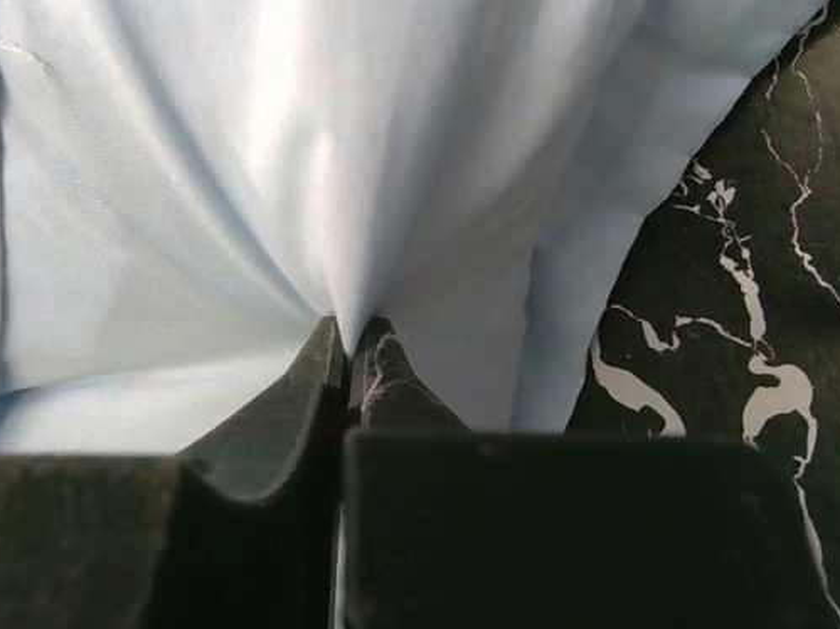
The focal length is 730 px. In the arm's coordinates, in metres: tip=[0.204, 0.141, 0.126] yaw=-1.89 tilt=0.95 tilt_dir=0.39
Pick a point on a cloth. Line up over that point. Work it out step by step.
Cloth: at (140, 98)
Going straight down, the gripper lands at: (451, 300)
Error right in the picture ≈ -0.023 m
Error up in the picture ≈ 0.047 m
Picture right, in the arm's axes = (cos(yaw), sin(yaw)) = (cos(-1.89), sin(-1.89)) = (-0.314, -0.949)
Picture up, in the arm's axes = (-sin(yaw), cos(yaw)) = (0.949, -0.314)
Move = error right × picture right + error up × picture up = -0.023 × (-0.314, -0.949) + 0.047 × (0.949, -0.314) = (0.052, 0.007) m
Goal = tip + move = (0.204, 0.141) + (0.052, 0.007) = (0.256, 0.148) m
Distance to move = √(0.052² + 0.007²) = 0.052 m
Lined up before moving (within 0.02 m)? 0.052 ≥ 0.02, so no
